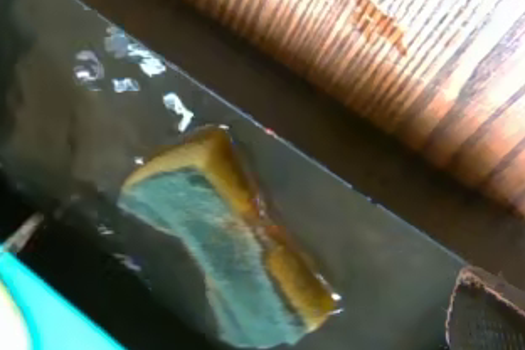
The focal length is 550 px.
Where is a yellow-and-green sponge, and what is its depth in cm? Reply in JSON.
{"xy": [222, 241], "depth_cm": 22.3}
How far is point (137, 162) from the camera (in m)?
0.264
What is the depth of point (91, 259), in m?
0.311
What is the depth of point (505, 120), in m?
0.167
